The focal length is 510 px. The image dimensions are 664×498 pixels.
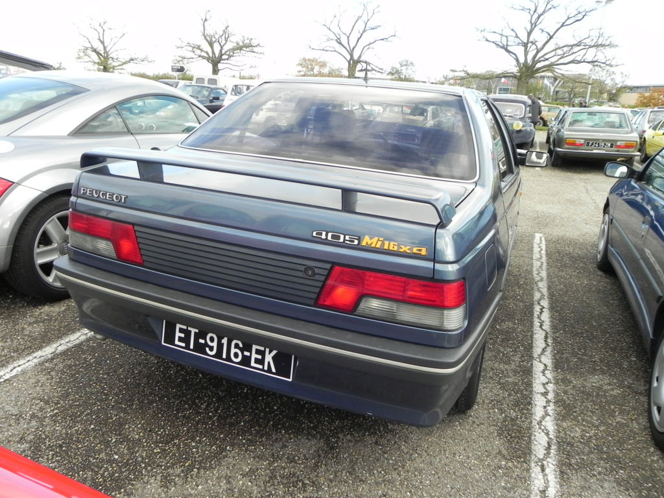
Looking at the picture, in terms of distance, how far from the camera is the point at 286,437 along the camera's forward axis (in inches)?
91.7

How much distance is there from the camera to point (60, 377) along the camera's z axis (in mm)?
2717

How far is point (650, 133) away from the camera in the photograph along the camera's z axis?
13.0 m

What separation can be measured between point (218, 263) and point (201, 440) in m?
0.88

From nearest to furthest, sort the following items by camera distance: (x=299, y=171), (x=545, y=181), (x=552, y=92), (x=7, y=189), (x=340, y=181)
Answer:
(x=340, y=181) → (x=299, y=171) → (x=7, y=189) → (x=545, y=181) → (x=552, y=92)

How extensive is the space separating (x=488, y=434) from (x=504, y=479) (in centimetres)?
31

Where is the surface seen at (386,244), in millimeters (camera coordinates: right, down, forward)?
(188, -14, 1735)

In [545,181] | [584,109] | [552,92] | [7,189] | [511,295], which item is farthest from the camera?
[552,92]

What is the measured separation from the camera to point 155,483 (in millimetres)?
2014

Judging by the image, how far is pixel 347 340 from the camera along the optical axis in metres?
1.79

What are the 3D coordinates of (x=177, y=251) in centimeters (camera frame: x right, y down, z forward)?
(-61, 1, 199)

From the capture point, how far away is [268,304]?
74.4 inches

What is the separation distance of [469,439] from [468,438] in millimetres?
10

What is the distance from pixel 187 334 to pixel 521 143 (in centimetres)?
1132

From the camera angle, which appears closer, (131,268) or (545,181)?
(131,268)

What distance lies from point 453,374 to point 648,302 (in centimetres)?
192

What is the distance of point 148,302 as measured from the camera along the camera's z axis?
6.70ft

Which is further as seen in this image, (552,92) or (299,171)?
(552,92)

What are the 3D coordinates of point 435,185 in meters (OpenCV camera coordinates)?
(0.47, -0.29, 2.29)

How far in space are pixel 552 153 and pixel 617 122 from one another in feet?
5.68

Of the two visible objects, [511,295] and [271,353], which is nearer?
[271,353]

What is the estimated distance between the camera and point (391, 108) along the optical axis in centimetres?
273

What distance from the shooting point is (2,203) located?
314 cm
